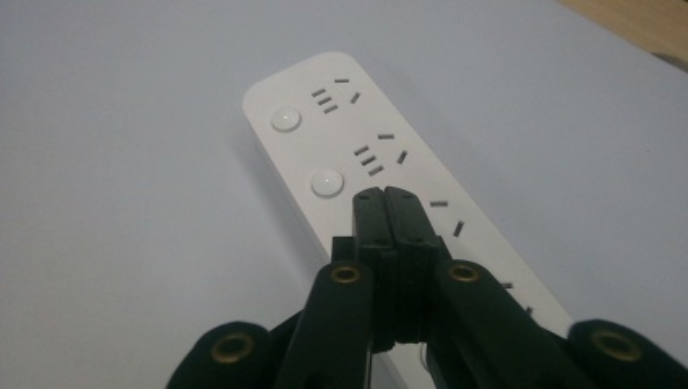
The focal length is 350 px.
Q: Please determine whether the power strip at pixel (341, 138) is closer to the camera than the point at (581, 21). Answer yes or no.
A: Yes.
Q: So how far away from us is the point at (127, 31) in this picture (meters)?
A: The camera is 0.254 m from the point at (127, 31).
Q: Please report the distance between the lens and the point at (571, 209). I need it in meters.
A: Somewhere near 0.184 m.
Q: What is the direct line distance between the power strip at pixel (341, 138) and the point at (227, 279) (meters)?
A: My estimate is 0.089 m.
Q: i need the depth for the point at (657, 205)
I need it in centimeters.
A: Around 18.4 cm.
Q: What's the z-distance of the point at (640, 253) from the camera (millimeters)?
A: That's 174 mm.
